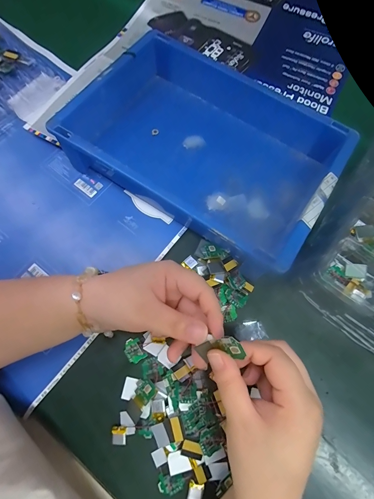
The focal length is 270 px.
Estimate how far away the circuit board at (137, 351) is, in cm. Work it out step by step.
Opposite edges: (128, 339), (140, 361)
True size ≈ 2.8 cm
Apparent size = sqrt((140 - 128)^2 + (361 - 339)^2) = 25 px
Distance = focal length * true size / apparent size = 270 * 2.8 / 25 = 30.2 cm
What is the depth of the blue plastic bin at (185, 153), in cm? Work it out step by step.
Opposite edges: (83, 90), (319, 215)
True size ≈ 33.9 cm
Apparent size = sqrt((319 - 83)^2 + (215 - 90)^2) = 267 px
Distance = focal length * true size / apparent size = 270 * 33.9 / 267 = 34.3 cm
